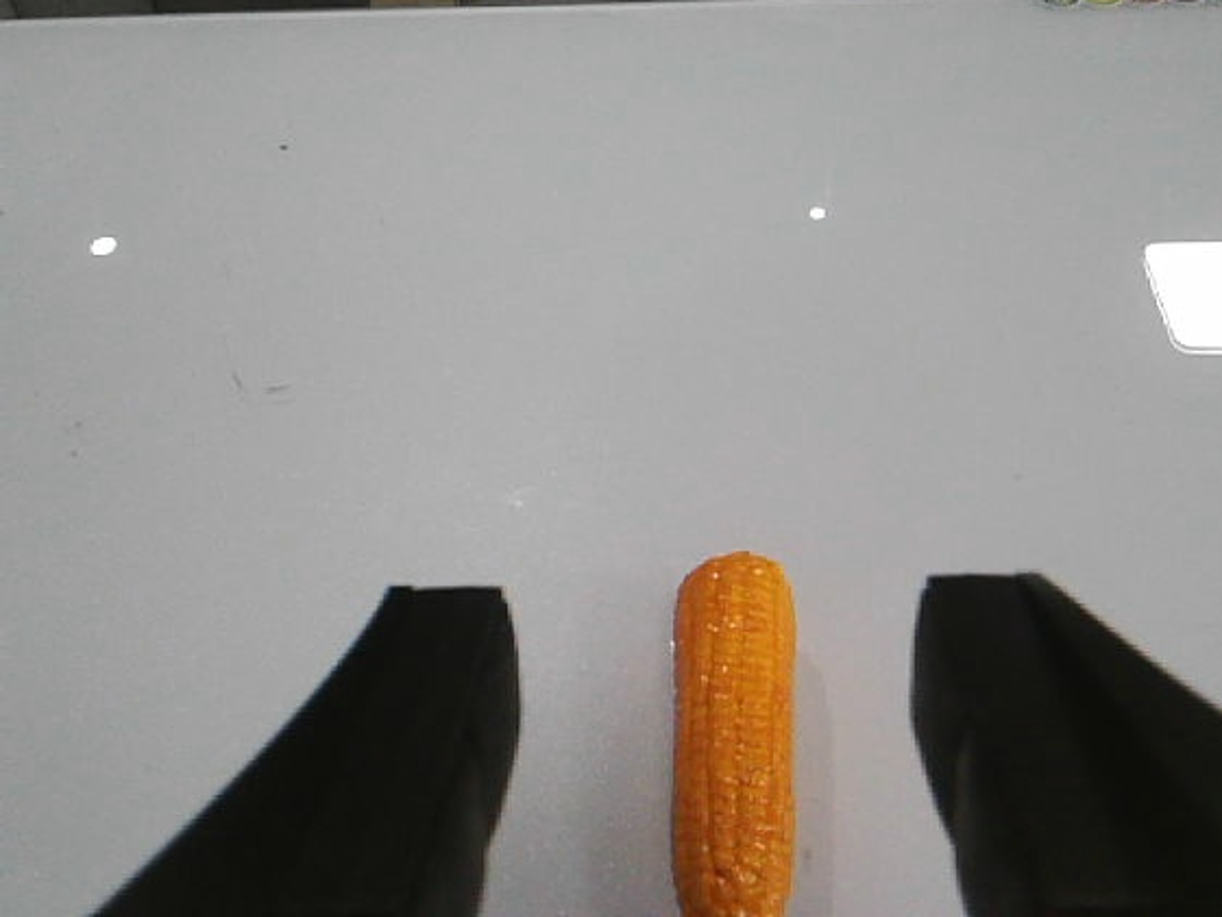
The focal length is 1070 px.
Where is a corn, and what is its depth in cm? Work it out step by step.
Pixel: (732, 624)
Opposite edges: (676, 734), (791, 734)
Size in the image = 791 - 676 = 115 px
Actual size ≈ 3.7 cm
Depth = focal length × actual size / size in the image = 1070 × 3.7 / 115 = 34.4 cm
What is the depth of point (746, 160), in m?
0.65
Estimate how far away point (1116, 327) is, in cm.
52.9
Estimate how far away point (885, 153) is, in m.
0.64
